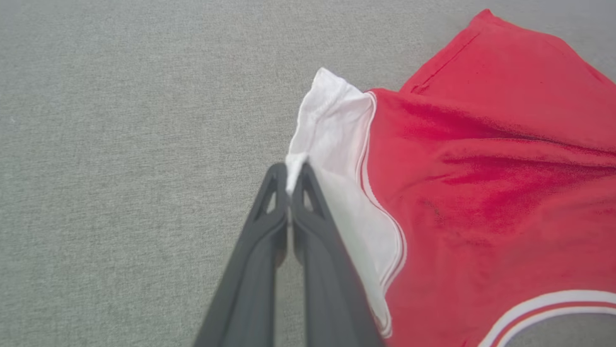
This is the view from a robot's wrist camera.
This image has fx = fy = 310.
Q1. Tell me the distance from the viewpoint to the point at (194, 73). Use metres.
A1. 0.269m

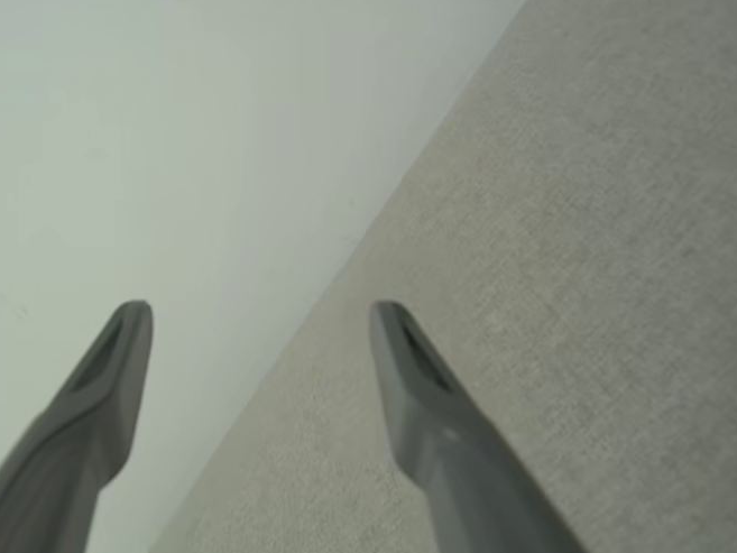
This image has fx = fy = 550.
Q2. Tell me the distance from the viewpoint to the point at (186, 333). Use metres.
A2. 0.648m

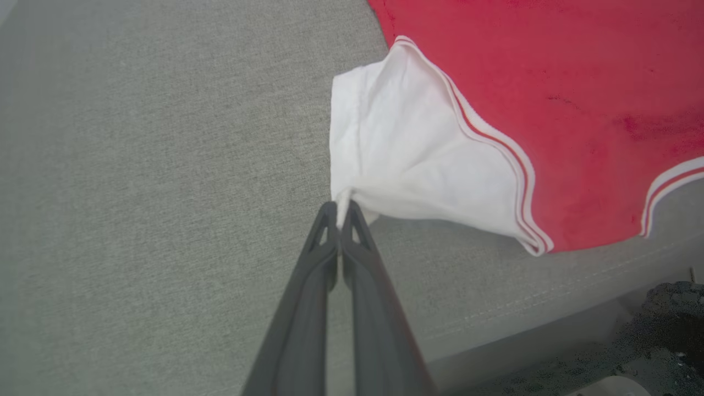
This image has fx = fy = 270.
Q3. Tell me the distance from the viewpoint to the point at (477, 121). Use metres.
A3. 0.172m

